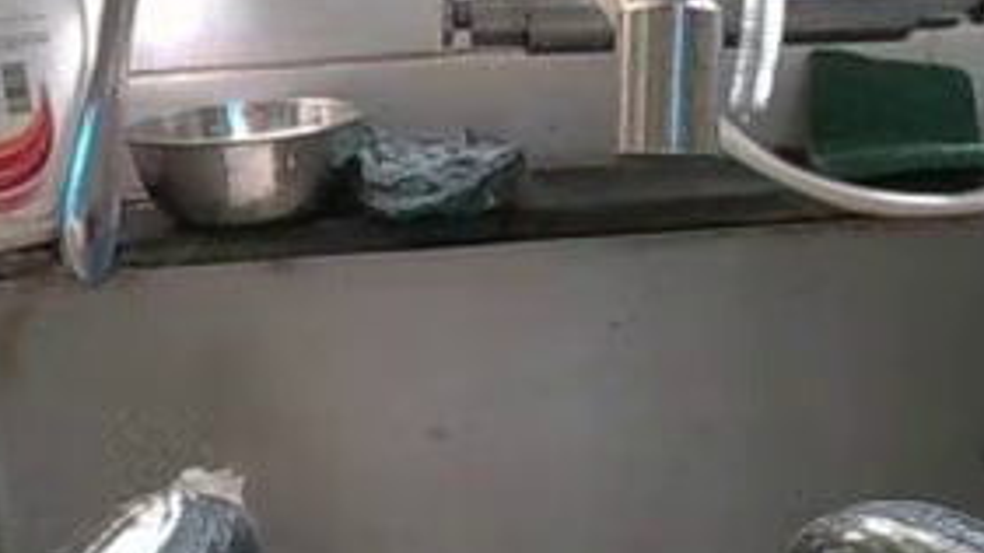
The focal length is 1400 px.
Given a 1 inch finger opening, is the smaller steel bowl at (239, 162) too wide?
yes
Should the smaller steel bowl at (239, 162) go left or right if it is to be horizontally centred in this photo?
right
